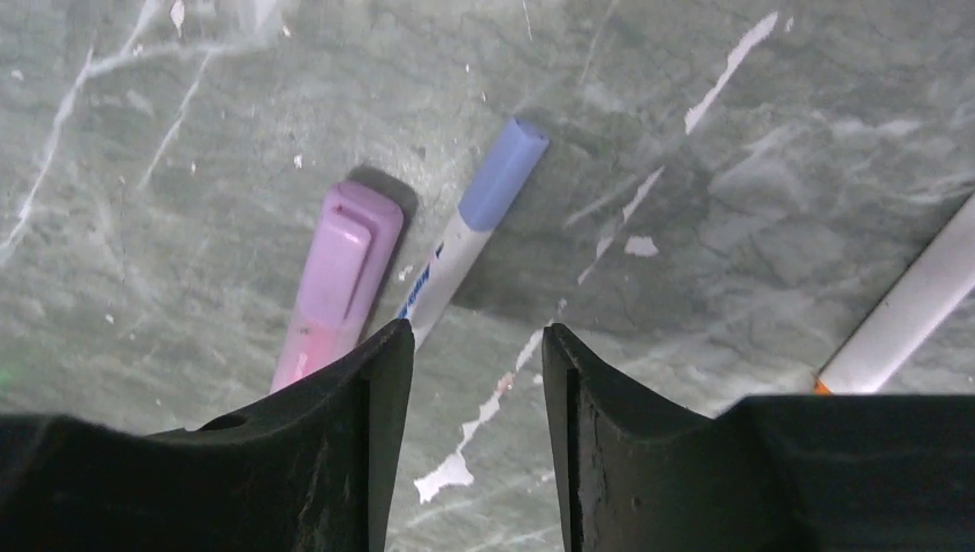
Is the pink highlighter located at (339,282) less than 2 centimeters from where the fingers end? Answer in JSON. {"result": false}
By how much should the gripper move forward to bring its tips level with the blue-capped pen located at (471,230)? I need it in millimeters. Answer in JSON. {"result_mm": 17}
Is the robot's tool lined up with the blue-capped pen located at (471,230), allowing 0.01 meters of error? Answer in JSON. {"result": false}
